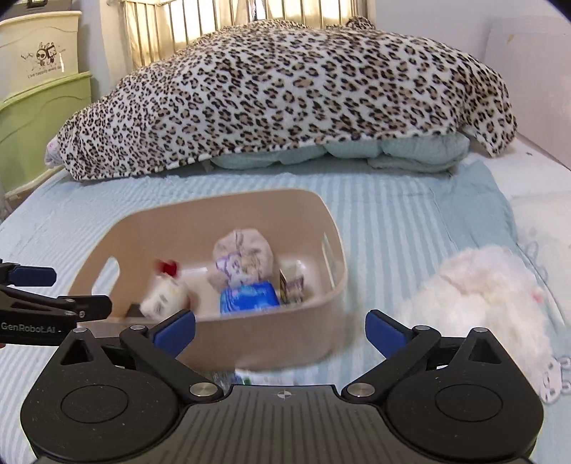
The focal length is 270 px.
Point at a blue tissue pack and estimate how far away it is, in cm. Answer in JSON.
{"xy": [247, 302], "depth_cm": 30.0}
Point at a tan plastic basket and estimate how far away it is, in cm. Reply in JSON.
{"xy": [321, 303], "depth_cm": 19.3}
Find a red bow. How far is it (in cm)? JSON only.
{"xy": [169, 268], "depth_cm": 34.4}
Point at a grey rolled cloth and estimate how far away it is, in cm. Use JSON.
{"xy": [244, 255], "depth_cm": 33.4}
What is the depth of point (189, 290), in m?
0.367
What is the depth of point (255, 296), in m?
0.305
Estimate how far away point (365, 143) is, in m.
0.575
